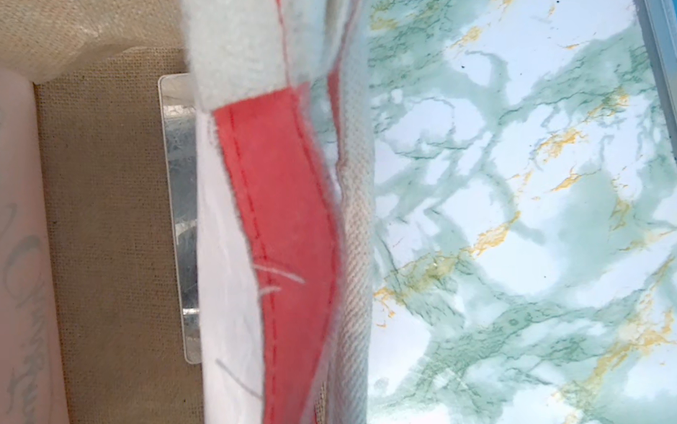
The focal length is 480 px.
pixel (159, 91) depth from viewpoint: 11.5 inches.
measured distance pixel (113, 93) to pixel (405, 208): 7.8 inches.
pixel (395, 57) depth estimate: 12.2 inches.
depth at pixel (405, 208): 12.4 inches.
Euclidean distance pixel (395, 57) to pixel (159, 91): 5.9 inches.
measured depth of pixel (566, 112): 12.7 inches.
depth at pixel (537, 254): 12.8 inches.
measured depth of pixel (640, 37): 12.9 inches.
